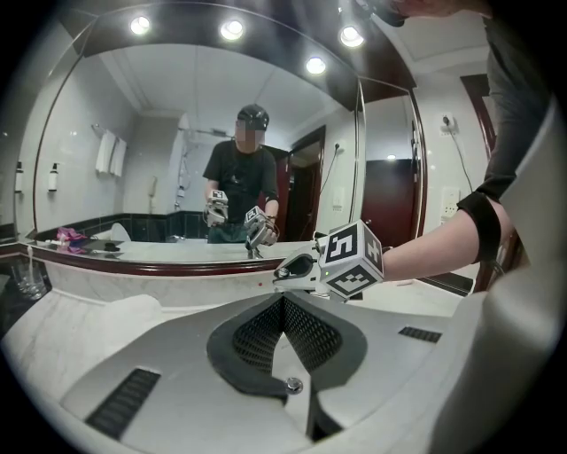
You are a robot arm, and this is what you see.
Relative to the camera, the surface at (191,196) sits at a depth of 1855 mm.
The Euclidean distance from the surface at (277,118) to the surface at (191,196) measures 1677 mm.
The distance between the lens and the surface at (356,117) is 801 mm.
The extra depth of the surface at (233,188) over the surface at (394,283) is 411 mm.
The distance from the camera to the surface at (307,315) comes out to 79 mm.
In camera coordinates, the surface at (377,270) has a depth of 143 mm.
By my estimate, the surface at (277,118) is 1339 mm from the camera.
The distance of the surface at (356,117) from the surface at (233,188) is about 1114 mm.
